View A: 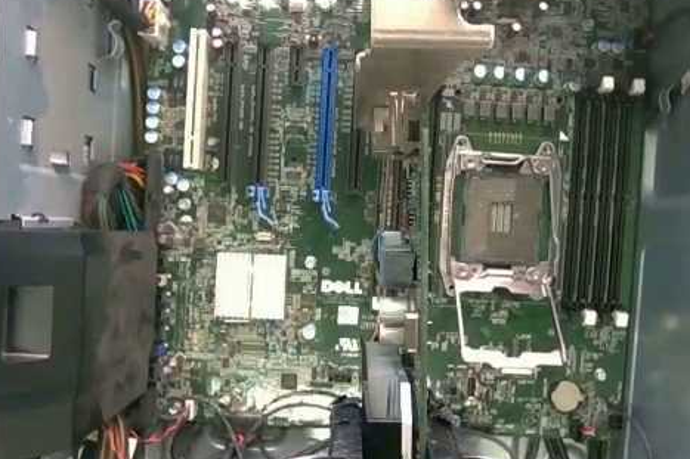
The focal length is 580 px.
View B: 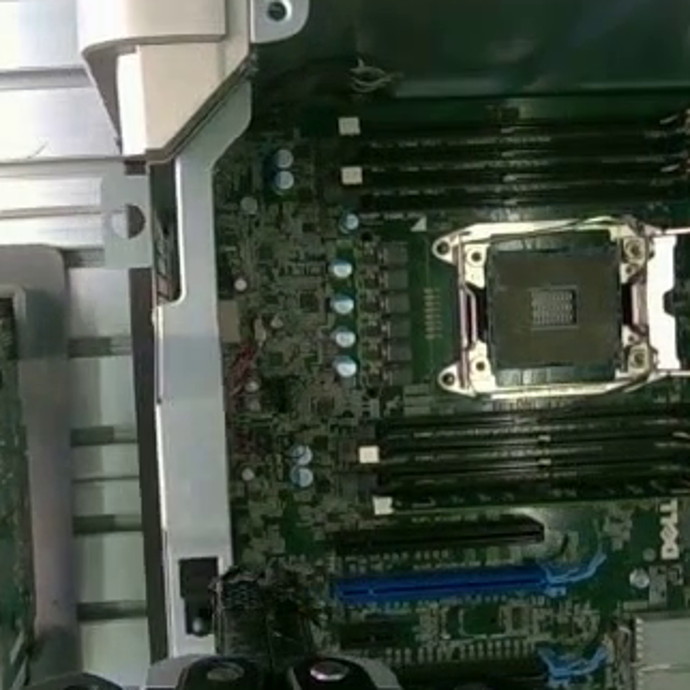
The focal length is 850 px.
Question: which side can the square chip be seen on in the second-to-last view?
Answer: right

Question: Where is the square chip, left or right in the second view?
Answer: right

